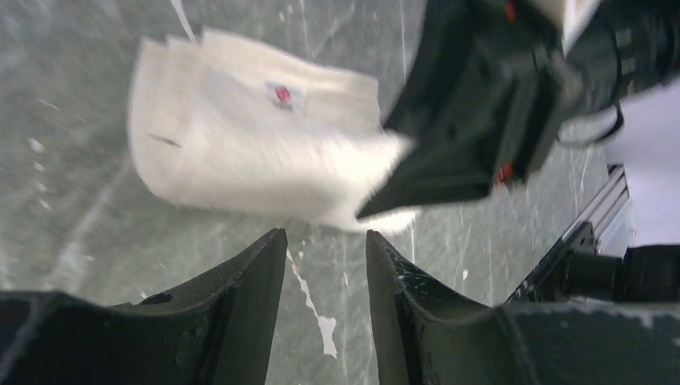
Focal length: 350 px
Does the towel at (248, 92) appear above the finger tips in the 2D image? Yes.
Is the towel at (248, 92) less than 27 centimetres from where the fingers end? Yes.
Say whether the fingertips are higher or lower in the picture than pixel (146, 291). Higher.
